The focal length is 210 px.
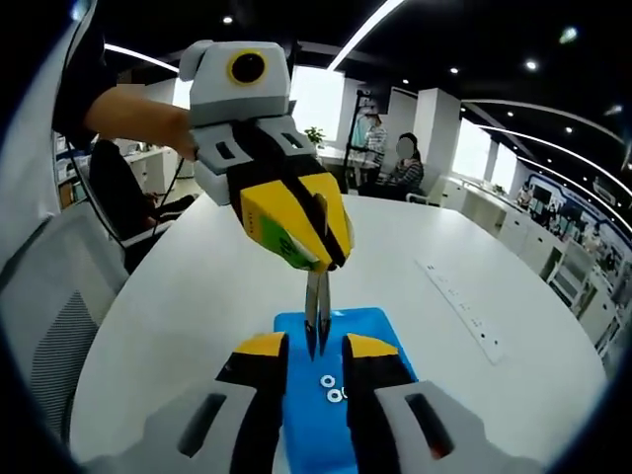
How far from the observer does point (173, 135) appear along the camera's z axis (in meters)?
0.151

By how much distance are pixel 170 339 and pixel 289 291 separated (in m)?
0.185

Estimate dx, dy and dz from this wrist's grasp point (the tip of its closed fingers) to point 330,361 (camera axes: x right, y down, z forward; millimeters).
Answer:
(11, 73, 80)

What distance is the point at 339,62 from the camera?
110.99 inches

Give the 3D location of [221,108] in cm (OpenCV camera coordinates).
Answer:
(-6.5, -9.1, 11.1)

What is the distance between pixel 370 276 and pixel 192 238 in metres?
0.368

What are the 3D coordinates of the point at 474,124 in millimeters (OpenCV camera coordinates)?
(3963, -2931, 3509)

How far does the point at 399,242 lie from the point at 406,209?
13.00 inches

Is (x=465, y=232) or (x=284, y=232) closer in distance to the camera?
(x=284, y=232)

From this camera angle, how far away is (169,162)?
8.469 ft

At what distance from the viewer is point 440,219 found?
73.3 centimetres

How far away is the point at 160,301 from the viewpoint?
0.755 ft

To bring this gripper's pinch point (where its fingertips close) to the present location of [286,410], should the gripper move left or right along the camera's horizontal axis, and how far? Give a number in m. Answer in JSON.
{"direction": "left", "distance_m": 0.032}

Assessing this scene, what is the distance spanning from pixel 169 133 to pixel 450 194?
3.483 m

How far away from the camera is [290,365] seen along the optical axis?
0.640 feet

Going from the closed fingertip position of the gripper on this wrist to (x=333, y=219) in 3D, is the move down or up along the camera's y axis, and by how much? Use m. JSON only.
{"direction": "up", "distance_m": 0.071}

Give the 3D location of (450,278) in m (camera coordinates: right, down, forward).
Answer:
(0.288, 0.081, 0.379)

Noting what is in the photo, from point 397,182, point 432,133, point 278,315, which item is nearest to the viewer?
point 278,315

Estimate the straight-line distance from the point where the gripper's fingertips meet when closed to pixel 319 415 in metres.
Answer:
0.106

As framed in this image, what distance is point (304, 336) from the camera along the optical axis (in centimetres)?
21.5

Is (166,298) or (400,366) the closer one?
(400,366)

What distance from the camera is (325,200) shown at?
9.1cm

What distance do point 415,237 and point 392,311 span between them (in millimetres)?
319

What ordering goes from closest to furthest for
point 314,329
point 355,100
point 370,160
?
point 314,329, point 370,160, point 355,100

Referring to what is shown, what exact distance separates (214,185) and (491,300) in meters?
0.507

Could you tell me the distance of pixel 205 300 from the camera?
257 millimetres
